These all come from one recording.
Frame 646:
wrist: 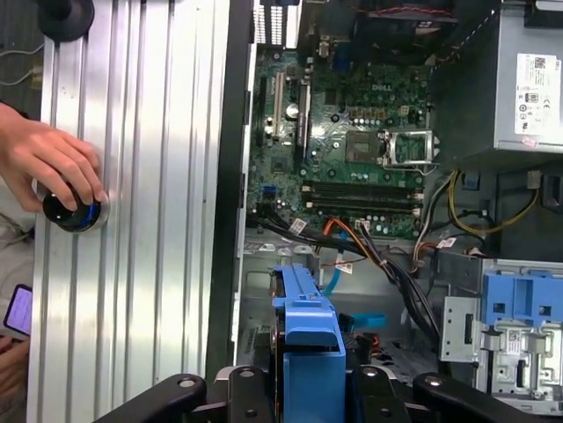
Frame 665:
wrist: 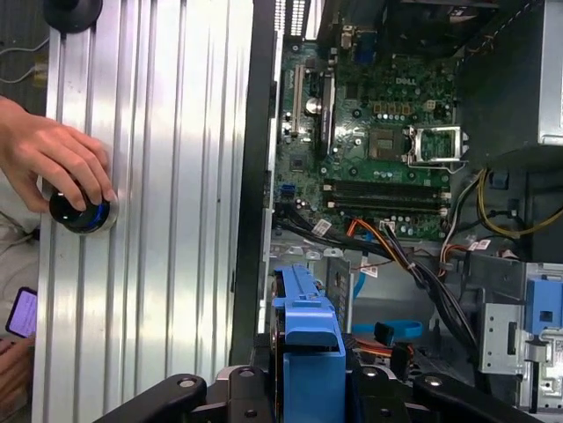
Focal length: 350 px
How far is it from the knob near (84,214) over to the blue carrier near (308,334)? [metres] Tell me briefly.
Somewhere around 0.385 meters.
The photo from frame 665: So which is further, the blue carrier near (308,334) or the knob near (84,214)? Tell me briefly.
I think the knob.
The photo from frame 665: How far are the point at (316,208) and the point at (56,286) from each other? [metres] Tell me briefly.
Approximately 0.357 meters.
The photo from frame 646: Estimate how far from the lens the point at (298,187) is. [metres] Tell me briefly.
I'd say 0.465 meters.
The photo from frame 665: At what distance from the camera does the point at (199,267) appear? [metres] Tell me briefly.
Looks like 0.462 meters.
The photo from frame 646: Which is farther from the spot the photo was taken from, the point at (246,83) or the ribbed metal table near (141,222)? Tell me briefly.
Probably the ribbed metal table near (141,222).
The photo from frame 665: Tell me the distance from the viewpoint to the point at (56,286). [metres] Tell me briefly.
0.457 meters or so.
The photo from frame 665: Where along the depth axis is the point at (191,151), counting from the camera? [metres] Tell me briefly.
I'd estimate 0.464 meters.
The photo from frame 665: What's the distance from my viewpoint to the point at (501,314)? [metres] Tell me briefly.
Maybe 0.298 meters.
